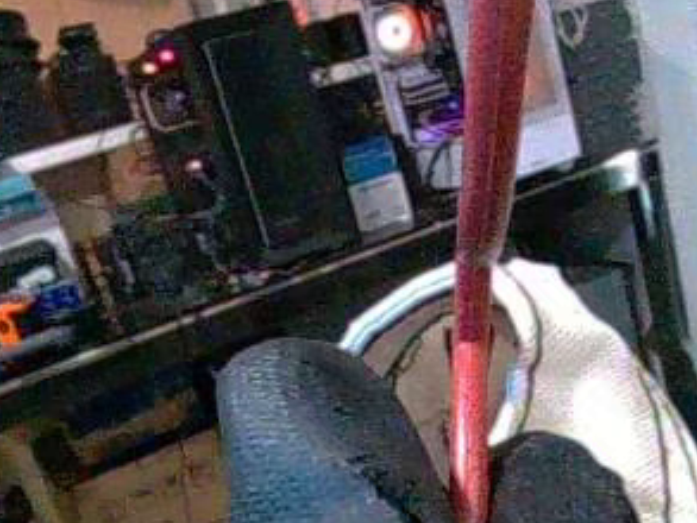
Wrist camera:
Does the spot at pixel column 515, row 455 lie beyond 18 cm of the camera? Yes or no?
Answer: No
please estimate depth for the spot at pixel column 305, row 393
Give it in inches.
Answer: Looks like 3.1 in.
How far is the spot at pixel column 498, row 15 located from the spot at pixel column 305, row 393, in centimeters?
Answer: Somewhere around 3.2 cm.
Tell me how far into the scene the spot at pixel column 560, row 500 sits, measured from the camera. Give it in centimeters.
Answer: The spot at pixel column 560, row 500 sits about 7.6 cm away.
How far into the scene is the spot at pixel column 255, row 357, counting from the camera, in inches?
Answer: The spot at pixel column 255, row 357 sits about 3.3 in away.
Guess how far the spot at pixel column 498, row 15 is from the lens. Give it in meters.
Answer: Its depth is about 0.070 m.
